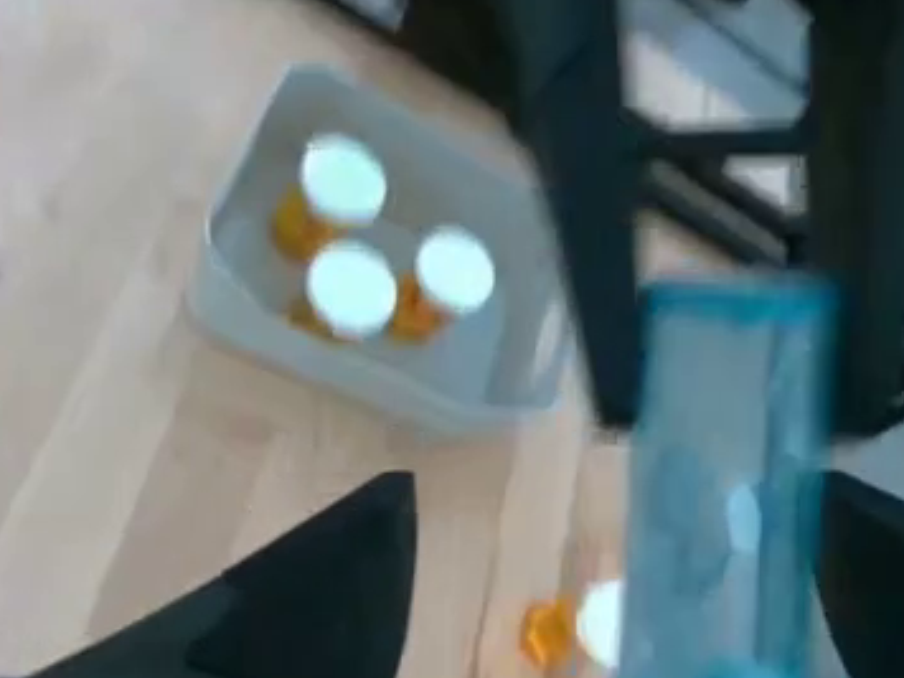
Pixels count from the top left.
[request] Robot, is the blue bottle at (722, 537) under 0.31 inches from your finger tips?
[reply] nope
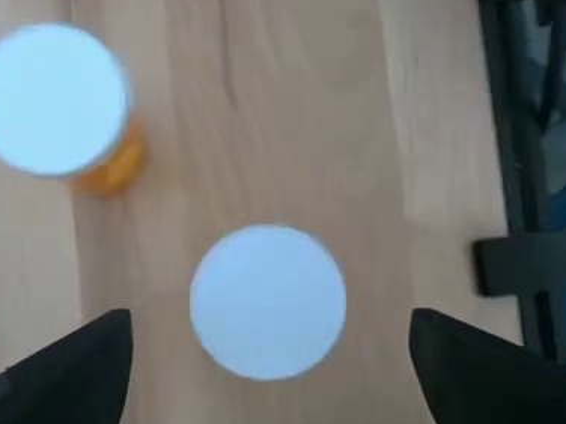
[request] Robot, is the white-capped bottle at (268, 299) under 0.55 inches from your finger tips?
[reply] nope
